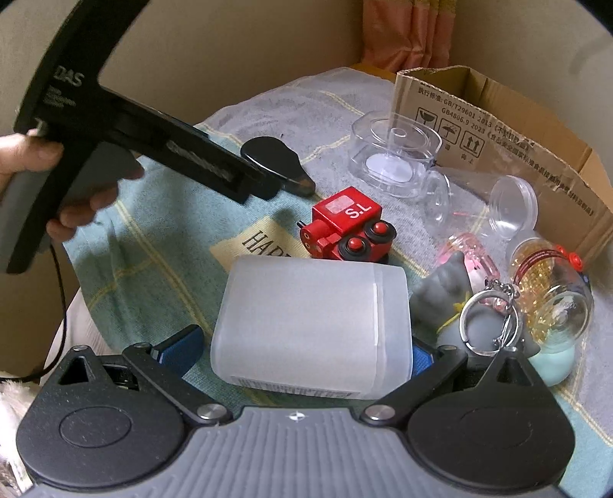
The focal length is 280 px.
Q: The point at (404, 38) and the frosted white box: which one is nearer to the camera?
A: That's the frosted white box.
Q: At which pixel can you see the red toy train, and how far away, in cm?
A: (347, 230), 16cm
